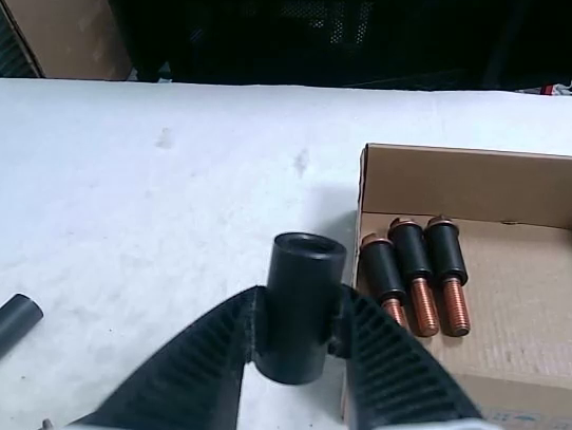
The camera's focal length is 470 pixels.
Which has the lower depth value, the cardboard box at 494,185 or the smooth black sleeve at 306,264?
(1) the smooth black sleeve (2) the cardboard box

1

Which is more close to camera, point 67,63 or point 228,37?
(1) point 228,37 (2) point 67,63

1

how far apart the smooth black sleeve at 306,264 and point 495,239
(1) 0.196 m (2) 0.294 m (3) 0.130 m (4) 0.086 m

1

